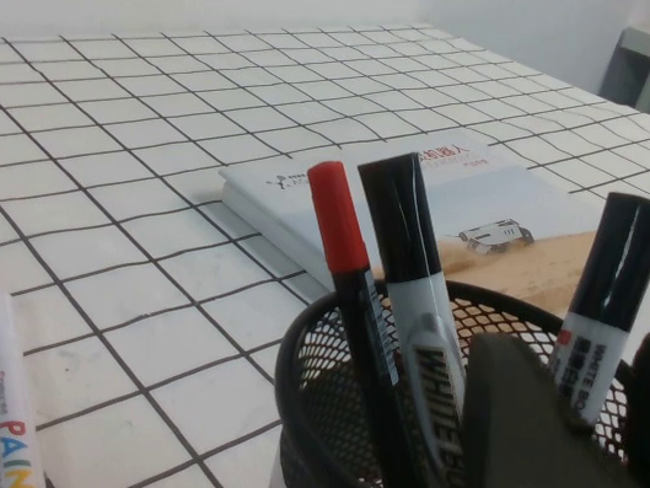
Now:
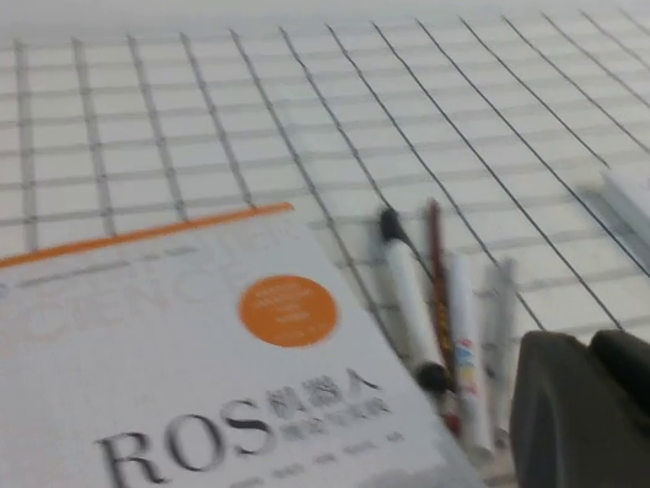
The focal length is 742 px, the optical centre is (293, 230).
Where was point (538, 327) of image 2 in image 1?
[130, 378]
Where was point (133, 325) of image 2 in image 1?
out of view
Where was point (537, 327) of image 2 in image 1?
[129, 378]
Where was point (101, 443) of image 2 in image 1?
out of view
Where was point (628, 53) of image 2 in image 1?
[258, 67]
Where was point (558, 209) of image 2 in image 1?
[169, 220]
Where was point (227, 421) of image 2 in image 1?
out of view
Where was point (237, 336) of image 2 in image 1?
out of view
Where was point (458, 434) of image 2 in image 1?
out of view
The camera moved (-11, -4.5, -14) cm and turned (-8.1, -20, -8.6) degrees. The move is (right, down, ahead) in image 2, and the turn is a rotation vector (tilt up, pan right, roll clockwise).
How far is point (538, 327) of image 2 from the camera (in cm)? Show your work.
Match in image 1: (130, 378)
Lens distortion: small
With the camera's turn undone = (130, 378) rotated by (8.1, 20, 8.6) degrees = (380, 263)
Shift in x = 380 - 538 = -158 px
Pixels from centre = 380 - 293 = 87 px
Depth = (focal length * move right - pixels from centre * move ahead) / shift = (742 * (-11) - 87 * (-14)) / (-158) = (-8162 - (-1218)) / (-158) = -6944 / (-158) = 43.9 cm
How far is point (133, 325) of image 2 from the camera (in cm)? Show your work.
Match in image 1: out of view, so can't triangulate
Depth by eye ~ 36.2 cm
